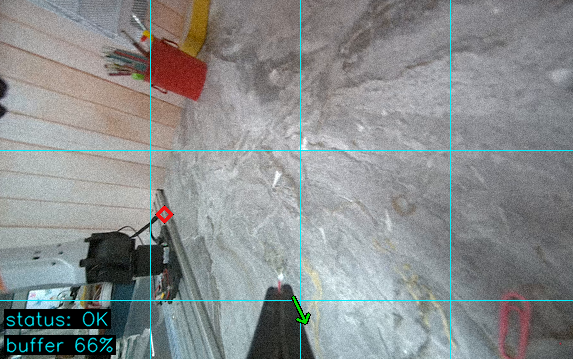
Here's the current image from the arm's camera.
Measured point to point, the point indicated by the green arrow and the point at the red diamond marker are 554 mm apart.
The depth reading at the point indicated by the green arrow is 187 mm.
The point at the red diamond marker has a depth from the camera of 604 mm.
